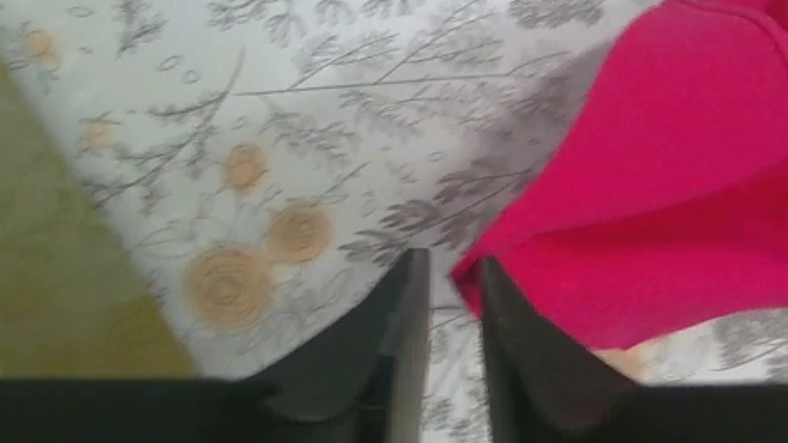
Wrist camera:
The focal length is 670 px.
To reach the floral cloth @ (304, 9), which way would the red cloth @ (787, 141) need to slide across the image, right or left?

Left.

Starting from the floral cloth @ (304, 9), which way in the image do you go to reach the red cloth @ (787, 141): up or down?

Down.

Is a 41 mm forward movement of the gripper going to undershoot the red cloth @ (787, 141) with the fingertips?

Yes.

Would the fingertips end up beyond the floral cloth @ (304, 9) if the gripper moved forward exactly 300 mm?

Yes.

